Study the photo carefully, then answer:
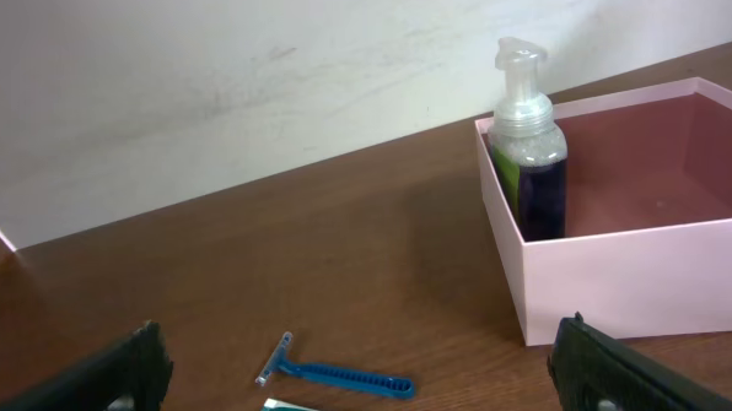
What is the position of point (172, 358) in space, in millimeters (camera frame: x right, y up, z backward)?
(-172, -136, -351)

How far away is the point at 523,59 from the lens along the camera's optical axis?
27.7 centimetres

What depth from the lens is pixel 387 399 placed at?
0.27 metres

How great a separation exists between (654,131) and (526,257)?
0.24 meters

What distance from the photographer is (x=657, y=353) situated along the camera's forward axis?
24.8cm

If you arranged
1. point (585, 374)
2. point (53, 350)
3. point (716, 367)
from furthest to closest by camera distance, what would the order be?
point (53, 350)
point (716, 367)
point (585, 374)

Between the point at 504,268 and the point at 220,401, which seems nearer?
the point at 220,401

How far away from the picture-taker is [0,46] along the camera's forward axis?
0.51m

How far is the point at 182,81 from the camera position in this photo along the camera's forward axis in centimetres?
55.6

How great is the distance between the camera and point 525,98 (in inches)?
11.40

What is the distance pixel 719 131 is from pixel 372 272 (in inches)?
12.66

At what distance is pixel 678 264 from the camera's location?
8.40 inches

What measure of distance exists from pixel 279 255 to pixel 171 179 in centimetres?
29.5

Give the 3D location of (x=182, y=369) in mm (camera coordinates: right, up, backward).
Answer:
(-156, -140, -337)

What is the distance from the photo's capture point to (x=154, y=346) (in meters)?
0.09

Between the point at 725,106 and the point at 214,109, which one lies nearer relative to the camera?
the point at 725,106

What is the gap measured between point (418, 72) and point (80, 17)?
1.497ft

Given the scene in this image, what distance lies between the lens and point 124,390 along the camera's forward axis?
0.08 metres

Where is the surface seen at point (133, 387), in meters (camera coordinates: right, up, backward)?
(-0.048, -0.037, -0.081)

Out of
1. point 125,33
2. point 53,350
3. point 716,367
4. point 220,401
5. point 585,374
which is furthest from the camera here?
point 125,33

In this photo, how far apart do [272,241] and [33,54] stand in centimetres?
41.3

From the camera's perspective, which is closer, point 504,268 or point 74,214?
point 504,268

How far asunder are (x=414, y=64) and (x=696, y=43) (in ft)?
1.46
